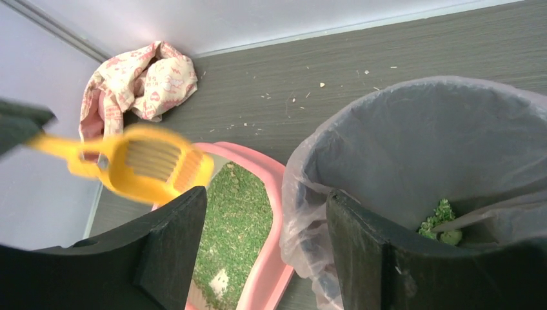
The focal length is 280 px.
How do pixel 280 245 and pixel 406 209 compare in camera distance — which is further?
pixel 406 209

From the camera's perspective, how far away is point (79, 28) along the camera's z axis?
0.76m

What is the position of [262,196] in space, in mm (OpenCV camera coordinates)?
(-14, 75, 553)

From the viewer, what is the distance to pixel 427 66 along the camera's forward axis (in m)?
0.51

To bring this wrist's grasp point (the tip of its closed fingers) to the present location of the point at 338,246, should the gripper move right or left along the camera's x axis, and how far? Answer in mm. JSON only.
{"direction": "right", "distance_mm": 33}

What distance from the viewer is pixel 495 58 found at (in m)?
0.46

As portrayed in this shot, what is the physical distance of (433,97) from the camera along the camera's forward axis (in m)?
0.25

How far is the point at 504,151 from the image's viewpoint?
0.25 m

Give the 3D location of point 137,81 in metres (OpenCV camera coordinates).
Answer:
(-0.348, -0.203, 0.730)

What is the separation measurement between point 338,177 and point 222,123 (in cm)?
43.1

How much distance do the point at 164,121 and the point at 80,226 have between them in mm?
397

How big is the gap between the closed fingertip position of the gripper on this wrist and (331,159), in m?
0.15

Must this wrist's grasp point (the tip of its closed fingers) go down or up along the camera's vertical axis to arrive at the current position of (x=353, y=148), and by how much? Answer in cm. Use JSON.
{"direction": "up", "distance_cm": 2.8}

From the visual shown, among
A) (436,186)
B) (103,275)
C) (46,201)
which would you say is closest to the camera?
(103,275)

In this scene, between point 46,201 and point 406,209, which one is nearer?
point 406,209

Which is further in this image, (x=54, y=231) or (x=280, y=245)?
(x=54, y=231)

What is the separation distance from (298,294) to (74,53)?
2.907 feet

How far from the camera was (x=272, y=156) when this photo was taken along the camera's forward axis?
590 mm

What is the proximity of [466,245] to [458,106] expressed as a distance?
0.21 m

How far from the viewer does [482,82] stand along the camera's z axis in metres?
0.23

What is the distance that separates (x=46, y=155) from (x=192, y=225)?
0.84 metres

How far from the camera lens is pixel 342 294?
0.12 m

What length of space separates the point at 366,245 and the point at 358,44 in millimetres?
580

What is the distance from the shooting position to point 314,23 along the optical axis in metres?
0.62

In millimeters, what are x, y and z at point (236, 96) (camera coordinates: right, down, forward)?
(-82, -150, 679)

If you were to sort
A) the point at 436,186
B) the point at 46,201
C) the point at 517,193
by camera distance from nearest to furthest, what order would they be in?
the point at 517,193 < the point at 436,186 < the point at 46,201

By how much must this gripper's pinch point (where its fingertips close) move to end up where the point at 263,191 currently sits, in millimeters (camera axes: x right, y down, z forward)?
(-10, 47, 403)
